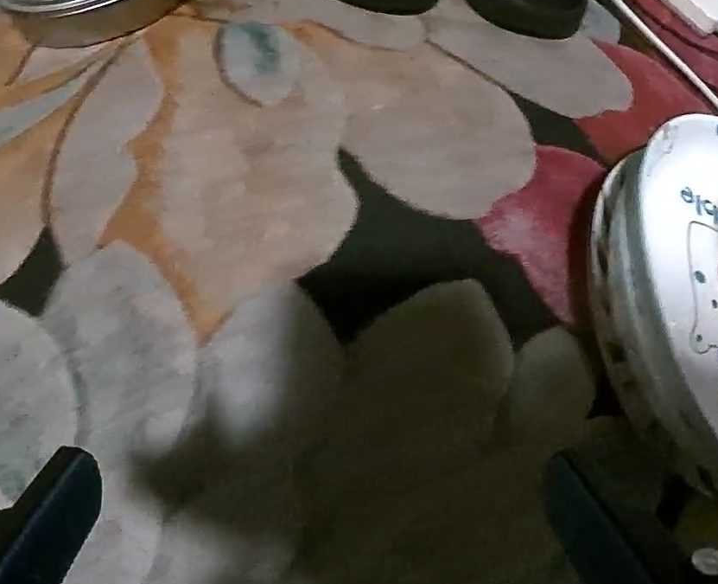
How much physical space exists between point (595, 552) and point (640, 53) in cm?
38.2

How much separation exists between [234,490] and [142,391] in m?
0.054

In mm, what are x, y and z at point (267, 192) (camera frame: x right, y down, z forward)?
(-42, -46, 241)

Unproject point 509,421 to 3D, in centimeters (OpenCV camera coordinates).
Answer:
(6.4, 5.5, 21.6)

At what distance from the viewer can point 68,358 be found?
0.198 metres

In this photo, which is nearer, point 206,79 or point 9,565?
point 9,565

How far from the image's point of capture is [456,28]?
1.007 ft

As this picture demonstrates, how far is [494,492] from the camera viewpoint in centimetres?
20.4

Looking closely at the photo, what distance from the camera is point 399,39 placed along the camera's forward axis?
0.294 metres

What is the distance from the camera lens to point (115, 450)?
0.618 feet

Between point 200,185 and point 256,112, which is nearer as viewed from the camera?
point 200,185

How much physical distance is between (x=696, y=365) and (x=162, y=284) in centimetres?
24.3

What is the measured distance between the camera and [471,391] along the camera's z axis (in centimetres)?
21.9

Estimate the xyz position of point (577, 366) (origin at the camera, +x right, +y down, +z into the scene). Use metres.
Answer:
(0.101, 0.034, 0.230)

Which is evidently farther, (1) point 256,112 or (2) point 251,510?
(1) point 256,112

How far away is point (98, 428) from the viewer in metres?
0.190

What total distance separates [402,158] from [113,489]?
0.200m

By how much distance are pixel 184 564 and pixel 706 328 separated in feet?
0.823

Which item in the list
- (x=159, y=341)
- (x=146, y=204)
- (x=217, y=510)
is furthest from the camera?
(x=146, y=204)

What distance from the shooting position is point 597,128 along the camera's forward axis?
29.2 centimetres

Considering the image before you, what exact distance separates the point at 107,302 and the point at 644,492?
10.14 inches

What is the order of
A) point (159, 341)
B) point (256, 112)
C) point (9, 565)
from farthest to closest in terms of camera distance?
1. point (256, 112)
2. point (159, 341)
3. point (9, 565)

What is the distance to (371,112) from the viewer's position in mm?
268
